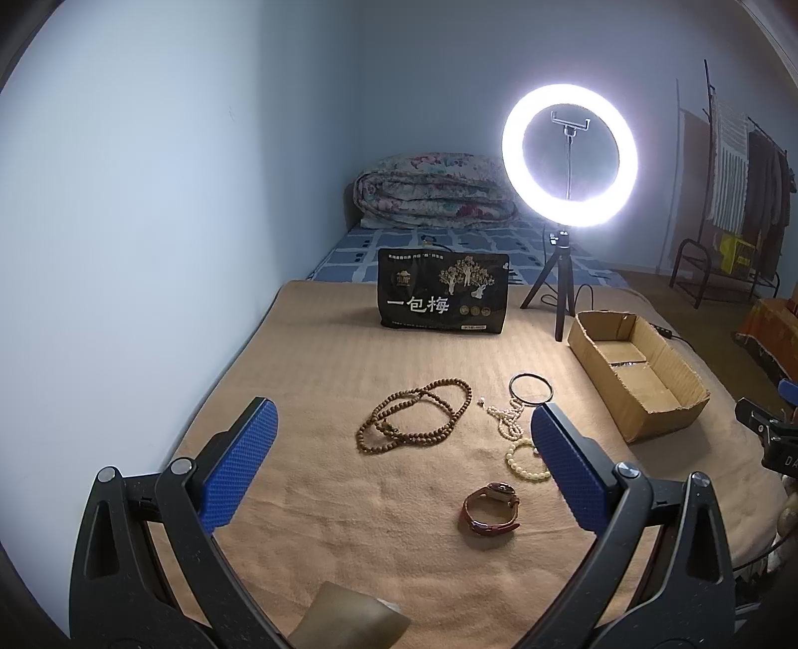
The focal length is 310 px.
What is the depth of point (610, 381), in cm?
35.5
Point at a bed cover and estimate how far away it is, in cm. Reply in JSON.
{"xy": [353, 260], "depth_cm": 95.0}
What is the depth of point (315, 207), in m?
0.897
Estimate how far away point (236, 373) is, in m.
0.451
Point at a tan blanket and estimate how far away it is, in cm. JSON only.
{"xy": [322, 512], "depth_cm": 26.9}
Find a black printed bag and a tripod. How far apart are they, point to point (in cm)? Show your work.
Black printed bag: pixel (428, 289), depth ≈ 54.7 cm
Tripod: pixel (561, 255), depth ≈ 52.0 cm
Difference across the image ≈ 26.4 cm
Depth difference = 54.7 - 52.0 = 2.7 cm
Distance = √(difference across the image² + depth difference²) = √(26.4² + 2.7²) = 26.5 cm
